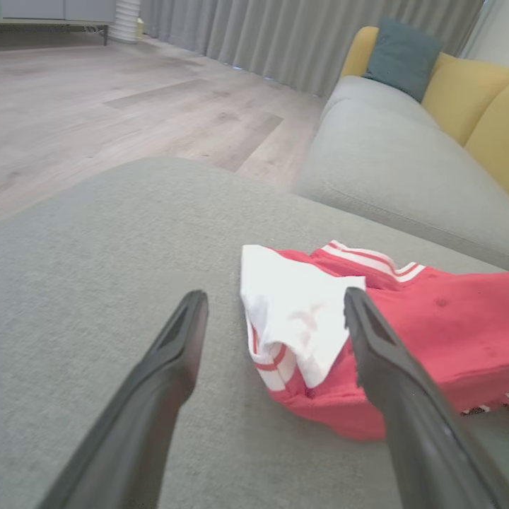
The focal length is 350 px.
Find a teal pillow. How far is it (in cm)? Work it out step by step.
Position in the image: (407, 48)
Edge pixels: (373, 48), (431, 70)
Span in the image = √((431 − 373)² + (70 − 48)²) = 62 px
Real span ≈ 43.2 cm
Distance from the camera = focal length × real span ÷ span in the image = 350 × 43.2 ÷ 62 = 243.9 cm
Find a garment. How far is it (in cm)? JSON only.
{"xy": [508, 333], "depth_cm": 20.4}
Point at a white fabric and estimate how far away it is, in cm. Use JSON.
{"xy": [291, 295], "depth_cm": 22.5}
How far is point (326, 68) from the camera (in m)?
3.32
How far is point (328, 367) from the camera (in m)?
0.18
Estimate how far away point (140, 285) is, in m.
0.25
